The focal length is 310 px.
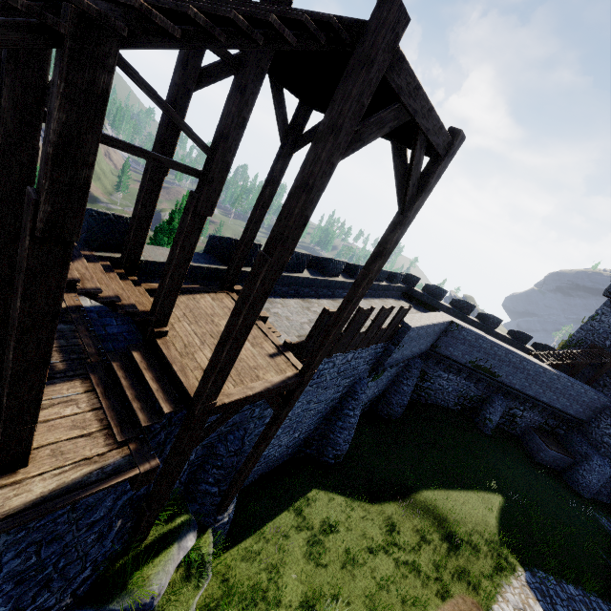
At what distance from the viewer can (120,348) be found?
21.4 feet

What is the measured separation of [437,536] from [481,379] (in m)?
12.8

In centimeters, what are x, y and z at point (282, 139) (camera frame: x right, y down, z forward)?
(-59, -418, 771)

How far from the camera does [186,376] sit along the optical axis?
5762 millimetres

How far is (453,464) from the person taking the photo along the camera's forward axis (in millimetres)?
19828

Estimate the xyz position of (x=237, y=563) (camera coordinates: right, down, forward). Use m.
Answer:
(-2.33, 8.83, 10.45)

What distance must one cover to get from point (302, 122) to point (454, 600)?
58.9 ft

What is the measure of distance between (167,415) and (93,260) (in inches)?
134

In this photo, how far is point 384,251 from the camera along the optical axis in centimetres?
624

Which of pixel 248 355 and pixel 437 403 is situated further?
pixel 437 403

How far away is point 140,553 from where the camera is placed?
21.6 ft

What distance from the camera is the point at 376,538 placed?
13.8 m

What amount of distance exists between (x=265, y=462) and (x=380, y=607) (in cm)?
655

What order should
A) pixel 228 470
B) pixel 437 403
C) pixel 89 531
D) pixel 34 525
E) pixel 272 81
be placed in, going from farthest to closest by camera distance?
pixel 437 403
pixel 228 470
pixel 272 81
pixel 89 531
pixel 34 525

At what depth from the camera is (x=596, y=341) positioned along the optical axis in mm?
27703

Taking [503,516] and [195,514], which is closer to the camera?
[195,514]

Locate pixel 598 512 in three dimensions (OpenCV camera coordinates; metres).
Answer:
(21.36, 15.09, 22.30)

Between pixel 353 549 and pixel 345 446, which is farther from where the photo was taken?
pixel 345 446

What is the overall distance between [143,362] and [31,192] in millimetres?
4003

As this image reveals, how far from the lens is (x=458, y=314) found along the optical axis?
2561 cm

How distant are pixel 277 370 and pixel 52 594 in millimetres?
5460

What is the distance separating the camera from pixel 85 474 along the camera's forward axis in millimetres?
4309

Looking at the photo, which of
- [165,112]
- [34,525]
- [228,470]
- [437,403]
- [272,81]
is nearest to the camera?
[165,112]
